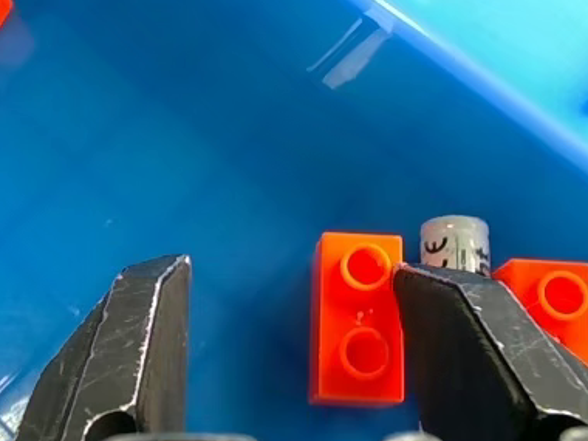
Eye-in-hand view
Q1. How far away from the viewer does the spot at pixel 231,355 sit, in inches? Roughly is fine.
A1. 5 in or so.

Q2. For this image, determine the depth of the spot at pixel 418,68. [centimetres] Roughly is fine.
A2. Somewhere near 15 cm.

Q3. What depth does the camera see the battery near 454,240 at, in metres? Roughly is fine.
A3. The battery near 454,240 sits about 0.13 m away.

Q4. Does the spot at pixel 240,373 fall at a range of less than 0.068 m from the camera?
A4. No.

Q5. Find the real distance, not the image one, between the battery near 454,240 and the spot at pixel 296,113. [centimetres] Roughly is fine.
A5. 5 cm

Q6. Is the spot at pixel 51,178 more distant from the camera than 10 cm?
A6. Yes.

